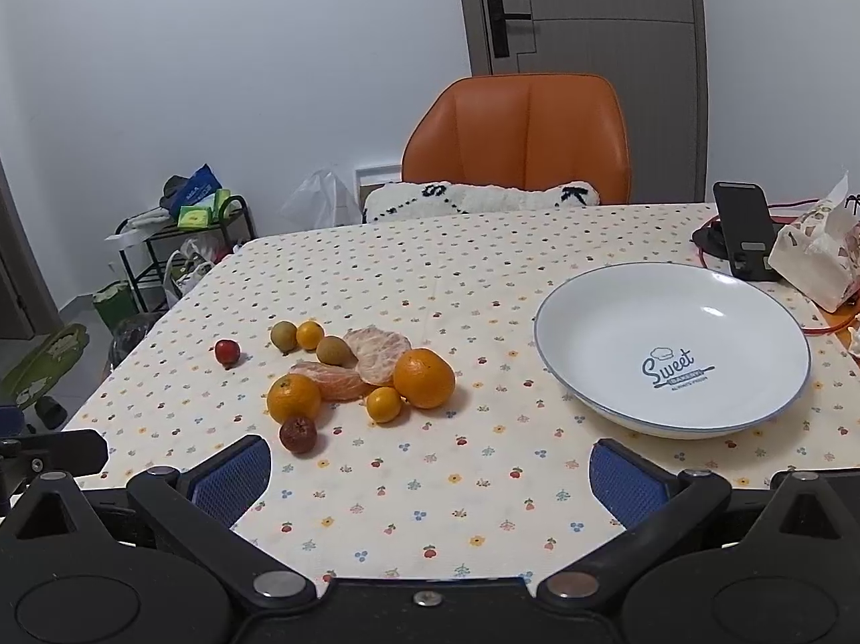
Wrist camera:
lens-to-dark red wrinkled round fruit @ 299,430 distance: 13 inches
